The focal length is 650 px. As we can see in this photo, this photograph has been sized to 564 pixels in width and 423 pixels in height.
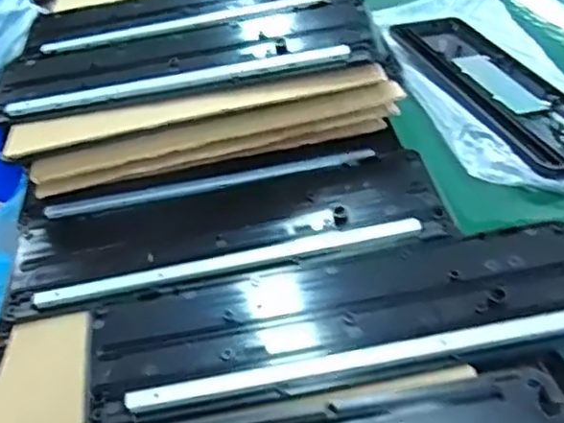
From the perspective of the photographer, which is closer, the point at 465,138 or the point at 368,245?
the point at 368,245

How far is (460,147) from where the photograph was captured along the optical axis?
0.655 metres

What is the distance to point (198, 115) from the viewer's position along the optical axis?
1.775 ft

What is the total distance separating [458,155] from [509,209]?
0.225 ft

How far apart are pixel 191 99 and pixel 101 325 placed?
0.202m

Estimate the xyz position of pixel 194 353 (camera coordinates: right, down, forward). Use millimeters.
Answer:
(-58, 94, 434)

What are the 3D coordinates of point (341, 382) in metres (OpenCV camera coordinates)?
(0.036, 0.103, 0.408)

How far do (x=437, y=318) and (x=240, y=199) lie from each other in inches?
8.07

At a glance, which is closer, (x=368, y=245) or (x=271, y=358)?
(x=271, y=358)

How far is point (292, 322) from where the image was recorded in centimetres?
45.2

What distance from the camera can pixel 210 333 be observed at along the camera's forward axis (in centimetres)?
44.5

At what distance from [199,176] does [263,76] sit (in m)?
0.110

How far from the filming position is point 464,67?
2.684ft

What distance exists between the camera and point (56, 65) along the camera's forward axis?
60.1cm

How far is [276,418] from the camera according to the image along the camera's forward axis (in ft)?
1.296

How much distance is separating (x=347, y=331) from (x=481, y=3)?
660 mm

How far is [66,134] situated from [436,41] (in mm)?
537

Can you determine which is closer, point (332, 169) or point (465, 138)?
point (332, 169)

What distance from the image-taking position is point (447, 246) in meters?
0.496

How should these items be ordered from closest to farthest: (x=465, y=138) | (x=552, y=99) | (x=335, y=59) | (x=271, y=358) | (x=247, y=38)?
(x=271, y=358)
(x=335, y=59)
(x=247, y=38)
(x=465, y=138)
(x=552, y=99)

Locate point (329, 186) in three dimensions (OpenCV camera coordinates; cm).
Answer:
(4.0, -2.1, 55.7)

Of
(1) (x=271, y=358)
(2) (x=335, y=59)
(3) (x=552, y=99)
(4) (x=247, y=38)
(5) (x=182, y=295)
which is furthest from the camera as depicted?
(3) (x=552, y=99)

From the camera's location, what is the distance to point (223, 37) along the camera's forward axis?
60.0cm
